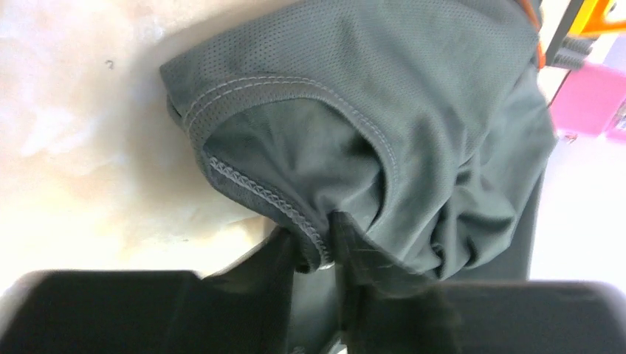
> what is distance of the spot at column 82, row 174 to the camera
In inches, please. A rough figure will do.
4in
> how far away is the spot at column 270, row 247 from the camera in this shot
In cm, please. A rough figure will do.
10cm
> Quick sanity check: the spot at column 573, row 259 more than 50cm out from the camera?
yep
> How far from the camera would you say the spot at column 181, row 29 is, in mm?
95mm
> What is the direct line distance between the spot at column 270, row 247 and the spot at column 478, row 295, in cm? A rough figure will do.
8cm
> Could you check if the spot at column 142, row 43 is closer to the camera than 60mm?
nope
